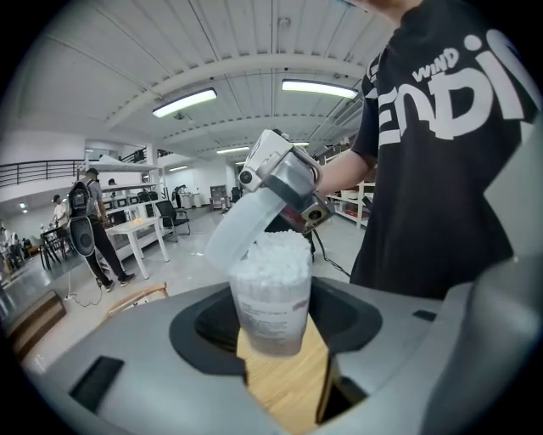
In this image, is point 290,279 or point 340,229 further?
point 340,229

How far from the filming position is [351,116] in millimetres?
2554

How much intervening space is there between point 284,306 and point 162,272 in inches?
90.47

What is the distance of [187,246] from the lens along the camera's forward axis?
232.0cm

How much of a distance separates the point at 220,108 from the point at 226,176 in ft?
10.724

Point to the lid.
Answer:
(239,227)

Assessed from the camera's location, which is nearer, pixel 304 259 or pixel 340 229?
pixel 304 259

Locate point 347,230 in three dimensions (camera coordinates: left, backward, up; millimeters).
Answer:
(-1747, -2796, -315)

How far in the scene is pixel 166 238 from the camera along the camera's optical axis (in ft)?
9.075

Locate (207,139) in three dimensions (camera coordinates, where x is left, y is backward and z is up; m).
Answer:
(2.310, -3.776, 2.707)

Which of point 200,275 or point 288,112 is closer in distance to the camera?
point 200,275

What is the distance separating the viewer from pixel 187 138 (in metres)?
3.065

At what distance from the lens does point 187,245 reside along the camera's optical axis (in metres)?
2.362

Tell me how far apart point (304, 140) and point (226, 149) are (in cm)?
316.5

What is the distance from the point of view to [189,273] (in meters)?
1.509

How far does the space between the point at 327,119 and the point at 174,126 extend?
13.701 feet

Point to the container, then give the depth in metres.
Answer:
[272, 302], 0.062 metres

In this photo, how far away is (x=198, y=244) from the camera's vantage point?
2.442m

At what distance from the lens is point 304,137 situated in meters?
4.512
